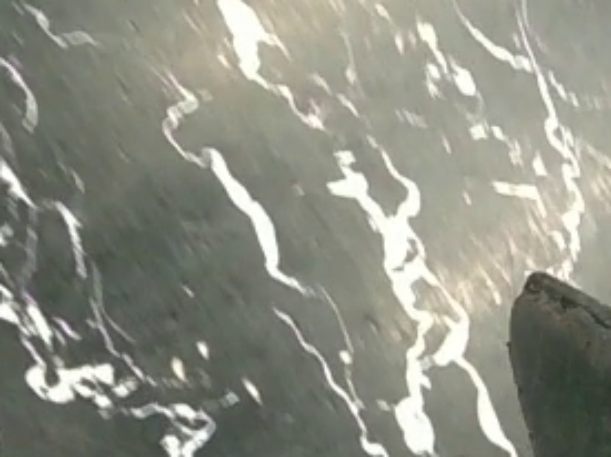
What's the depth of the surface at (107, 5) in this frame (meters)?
About 0.342 meters.
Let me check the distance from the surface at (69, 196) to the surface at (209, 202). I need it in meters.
About 0.051 meters.
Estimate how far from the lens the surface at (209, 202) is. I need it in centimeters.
About 35.4 centimeters.
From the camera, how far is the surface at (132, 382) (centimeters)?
About 35.8 centimeters.
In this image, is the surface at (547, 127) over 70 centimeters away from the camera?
No.
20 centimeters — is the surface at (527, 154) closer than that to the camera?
No.
